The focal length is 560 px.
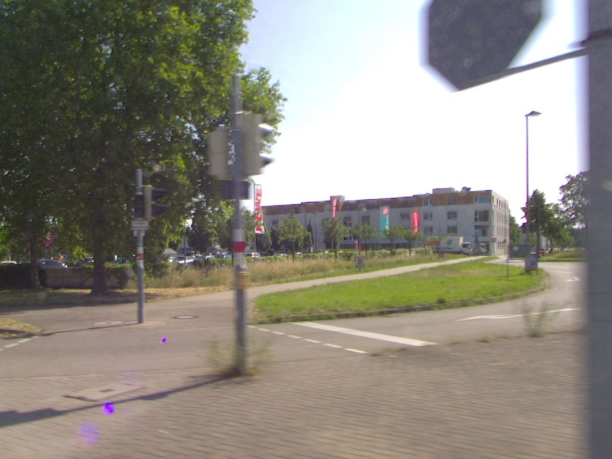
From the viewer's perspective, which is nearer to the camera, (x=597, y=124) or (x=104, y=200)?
(x=597, y=124)

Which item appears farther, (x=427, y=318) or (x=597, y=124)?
(x=427, y=318)

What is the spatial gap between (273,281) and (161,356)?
22896 mm

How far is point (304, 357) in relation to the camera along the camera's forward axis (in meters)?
8.81

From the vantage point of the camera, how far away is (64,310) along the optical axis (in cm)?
1587

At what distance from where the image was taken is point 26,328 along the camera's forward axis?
38.3 feet

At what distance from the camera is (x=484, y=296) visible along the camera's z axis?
1905cm

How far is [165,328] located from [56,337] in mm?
2578

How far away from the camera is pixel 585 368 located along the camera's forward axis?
24.8 ft

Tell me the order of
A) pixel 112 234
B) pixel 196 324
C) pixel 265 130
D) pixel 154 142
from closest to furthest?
pixel 265 130 < pixel 196 324 < pixel 154 142 < pixel 112 234

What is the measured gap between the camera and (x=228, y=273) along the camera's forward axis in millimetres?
35754

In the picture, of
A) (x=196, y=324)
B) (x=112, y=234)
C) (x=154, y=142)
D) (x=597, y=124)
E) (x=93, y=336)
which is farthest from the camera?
(x=112, y=234)

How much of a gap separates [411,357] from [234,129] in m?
4.09

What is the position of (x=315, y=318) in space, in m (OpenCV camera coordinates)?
(0.21, 2.16, 14.27)

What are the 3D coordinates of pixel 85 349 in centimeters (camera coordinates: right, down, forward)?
(-386, 202, 937)

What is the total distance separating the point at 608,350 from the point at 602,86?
50.0 inches

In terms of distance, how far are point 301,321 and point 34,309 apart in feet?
28.0

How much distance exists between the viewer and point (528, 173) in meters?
33.5

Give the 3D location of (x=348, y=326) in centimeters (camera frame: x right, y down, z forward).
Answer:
(92, 213, 1314)

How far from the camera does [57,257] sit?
35567mm

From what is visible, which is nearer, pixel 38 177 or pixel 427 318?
pixel 427 318

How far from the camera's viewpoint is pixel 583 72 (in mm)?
3031

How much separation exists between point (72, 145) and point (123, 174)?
2.33 metres
